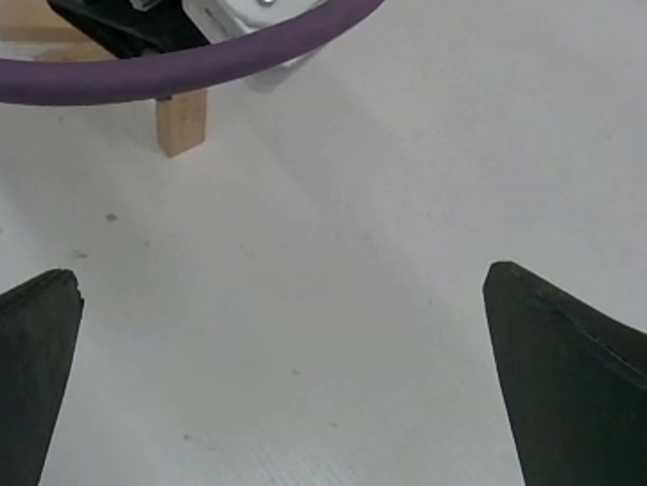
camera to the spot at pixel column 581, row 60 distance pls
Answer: 0.529 m
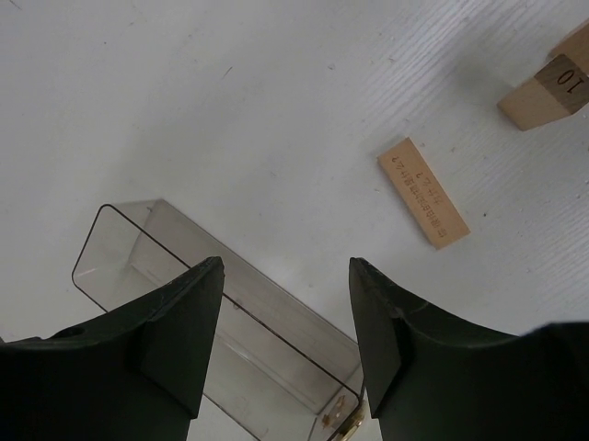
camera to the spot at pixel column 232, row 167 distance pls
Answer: 0.288 m
